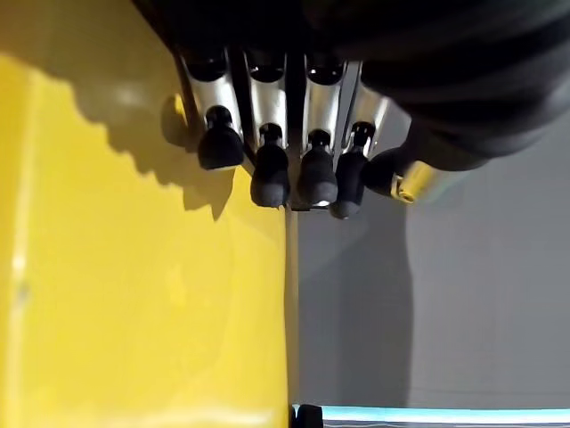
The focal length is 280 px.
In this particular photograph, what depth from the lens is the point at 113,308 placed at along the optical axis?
0.07m

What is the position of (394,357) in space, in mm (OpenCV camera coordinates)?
(250, 306, 677)

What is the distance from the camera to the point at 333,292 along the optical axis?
0.71 m

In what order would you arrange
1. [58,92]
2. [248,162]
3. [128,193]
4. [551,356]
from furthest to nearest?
1. [551,356]
2. [248,162]
3. [128,193]
4. [58,92]

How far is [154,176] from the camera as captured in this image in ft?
0.30

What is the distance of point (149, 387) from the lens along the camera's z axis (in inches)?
3.55

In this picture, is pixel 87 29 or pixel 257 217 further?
pixel 257 217

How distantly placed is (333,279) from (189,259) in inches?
24.72

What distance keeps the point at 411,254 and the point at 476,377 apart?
31.4 centimetres

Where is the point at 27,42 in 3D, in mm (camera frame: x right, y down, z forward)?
(-53, -37, 54)

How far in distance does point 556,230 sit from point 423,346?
40.2 centimetres

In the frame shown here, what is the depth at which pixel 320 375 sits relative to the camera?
2.317ft

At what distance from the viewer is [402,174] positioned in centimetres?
8.5

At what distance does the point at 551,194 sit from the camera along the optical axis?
640mm

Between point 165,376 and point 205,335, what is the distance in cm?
3.0

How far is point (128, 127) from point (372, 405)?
0.79 m

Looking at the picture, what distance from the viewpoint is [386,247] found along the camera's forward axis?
0.70 m

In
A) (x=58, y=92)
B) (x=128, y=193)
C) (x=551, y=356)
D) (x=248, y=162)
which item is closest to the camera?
(x=58, y=92)

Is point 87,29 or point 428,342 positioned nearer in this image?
point 87,29

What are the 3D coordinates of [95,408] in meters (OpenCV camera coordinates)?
(-0.049, 0.044, 0.069)

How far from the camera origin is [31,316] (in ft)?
0.18

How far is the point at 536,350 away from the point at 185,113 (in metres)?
0.86
